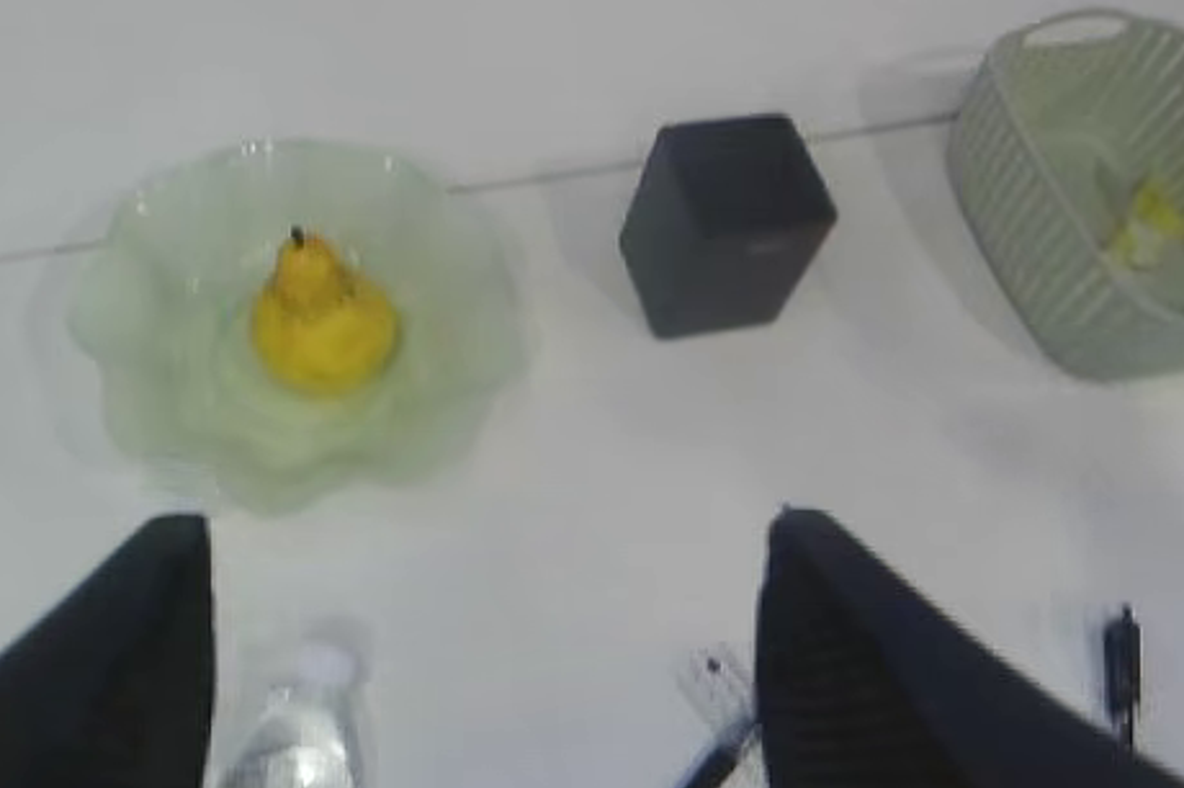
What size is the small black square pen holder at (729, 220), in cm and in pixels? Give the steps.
True size ≈ 11.6 cm
Edges: (711, 121), (743, 325)
Size in the image = √((743 - 711)² + (325 - 121)²) = 206 px
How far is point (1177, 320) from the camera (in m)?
0.628
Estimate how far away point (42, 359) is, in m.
0.653
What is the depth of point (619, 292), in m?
0.714
